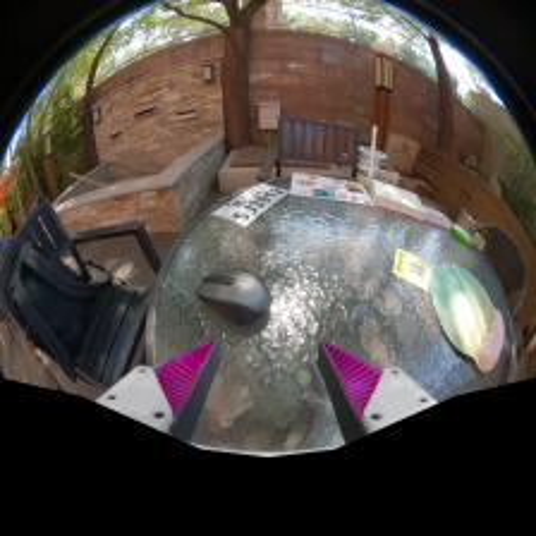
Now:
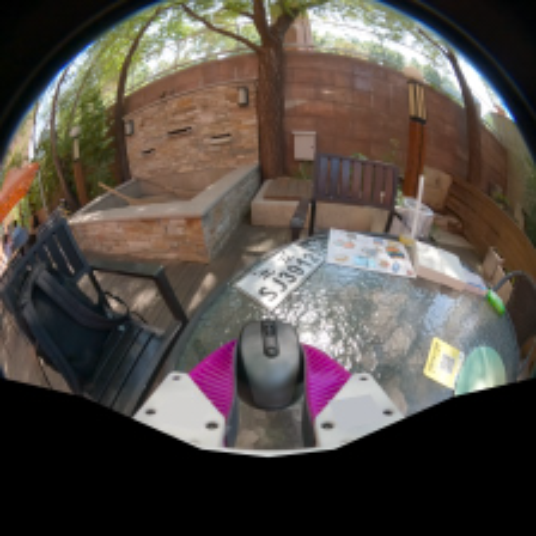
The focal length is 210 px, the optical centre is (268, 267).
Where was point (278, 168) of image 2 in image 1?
[244, 138]
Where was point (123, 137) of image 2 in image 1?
[91, 125]
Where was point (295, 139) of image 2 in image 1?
[260, 110]
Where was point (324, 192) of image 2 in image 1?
[287, 152]
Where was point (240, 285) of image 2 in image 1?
[216, 213]
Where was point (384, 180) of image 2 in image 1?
[346, 140]
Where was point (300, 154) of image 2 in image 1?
[265, 124]
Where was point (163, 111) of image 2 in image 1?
[130, 94]
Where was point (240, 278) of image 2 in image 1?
[216, 208]
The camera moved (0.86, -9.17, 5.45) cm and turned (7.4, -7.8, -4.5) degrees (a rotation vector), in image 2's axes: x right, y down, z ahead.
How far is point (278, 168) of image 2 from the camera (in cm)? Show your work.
Same point in image 1: (244, 138)
Lens distortion: too large to triangulate
Depth ~ 286.3 cm
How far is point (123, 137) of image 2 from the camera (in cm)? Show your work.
Same point in image 1: (91, 125)
Lens distortion: too large to triangulate
Depth ~ 266.2 cm
